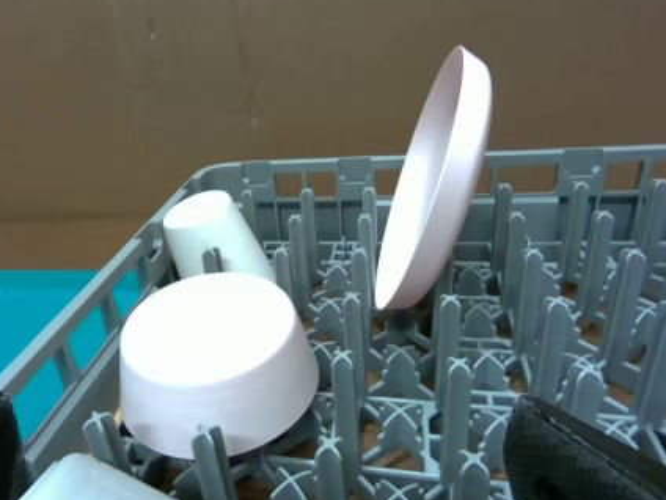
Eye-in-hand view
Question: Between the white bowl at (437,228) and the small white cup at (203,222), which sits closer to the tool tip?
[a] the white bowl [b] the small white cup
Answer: a

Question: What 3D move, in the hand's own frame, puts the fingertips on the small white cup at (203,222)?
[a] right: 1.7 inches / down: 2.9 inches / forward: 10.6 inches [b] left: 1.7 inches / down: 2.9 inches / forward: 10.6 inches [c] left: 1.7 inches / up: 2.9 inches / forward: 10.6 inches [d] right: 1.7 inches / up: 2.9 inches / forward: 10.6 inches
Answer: b

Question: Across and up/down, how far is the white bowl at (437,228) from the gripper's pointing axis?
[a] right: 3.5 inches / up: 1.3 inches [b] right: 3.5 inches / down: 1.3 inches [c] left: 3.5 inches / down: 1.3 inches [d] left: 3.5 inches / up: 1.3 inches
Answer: b

